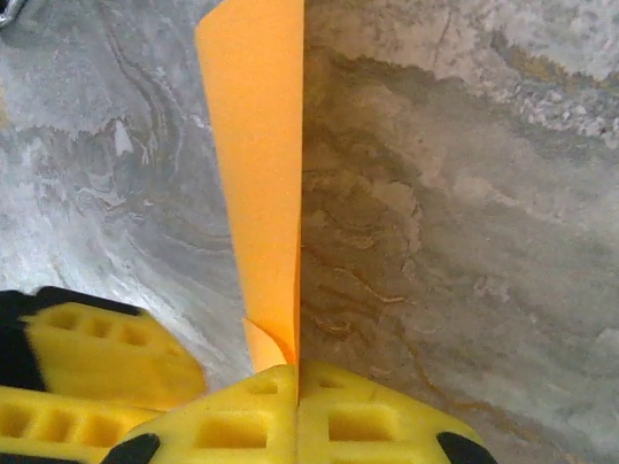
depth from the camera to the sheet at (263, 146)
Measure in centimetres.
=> Approx. 13.5 centimetres
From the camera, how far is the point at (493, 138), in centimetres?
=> Approx. 8.8 centimetres
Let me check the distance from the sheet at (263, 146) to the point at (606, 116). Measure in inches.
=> Approx. 3.5 inches
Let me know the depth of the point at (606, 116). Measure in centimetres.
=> Approx. 7.4 centimetres
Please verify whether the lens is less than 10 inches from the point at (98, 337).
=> Yes
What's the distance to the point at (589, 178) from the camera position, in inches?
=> Approx. 3.1 inches
